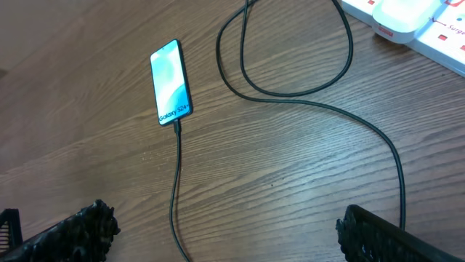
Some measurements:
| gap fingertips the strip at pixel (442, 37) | 0.294 m |
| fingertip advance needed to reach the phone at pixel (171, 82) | 0.363 m |
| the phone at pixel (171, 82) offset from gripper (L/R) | 0.113 m left |
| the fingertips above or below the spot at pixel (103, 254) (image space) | above |
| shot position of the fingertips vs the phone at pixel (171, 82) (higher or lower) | lower |
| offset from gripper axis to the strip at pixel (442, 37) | 0.218 m right, 0.058 m up |
